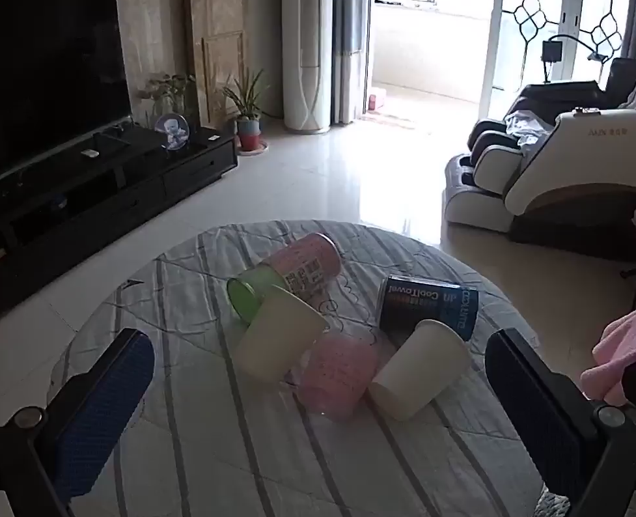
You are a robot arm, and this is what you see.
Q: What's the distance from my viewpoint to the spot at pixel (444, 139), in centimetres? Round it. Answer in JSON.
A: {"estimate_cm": 284}
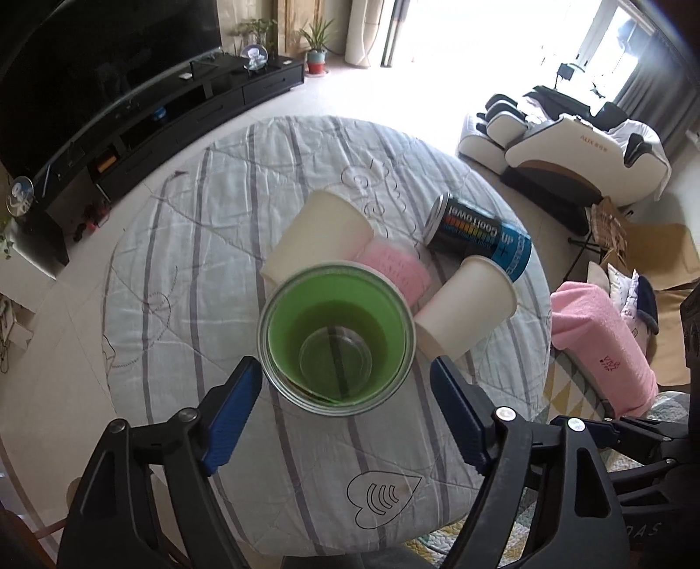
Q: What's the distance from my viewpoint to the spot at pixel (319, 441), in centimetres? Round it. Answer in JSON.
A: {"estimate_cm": 20}
